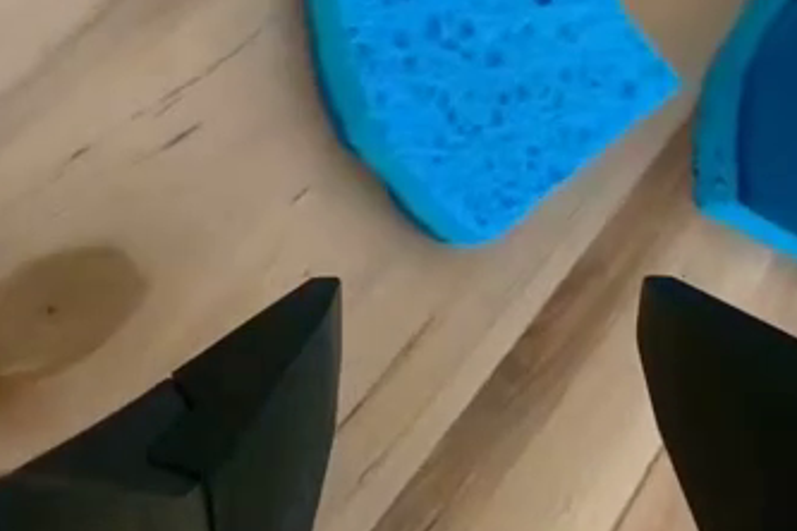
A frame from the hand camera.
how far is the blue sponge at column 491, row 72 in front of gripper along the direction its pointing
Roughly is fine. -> 2 inches
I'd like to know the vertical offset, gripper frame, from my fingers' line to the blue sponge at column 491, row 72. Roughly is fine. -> Up by 1 inch
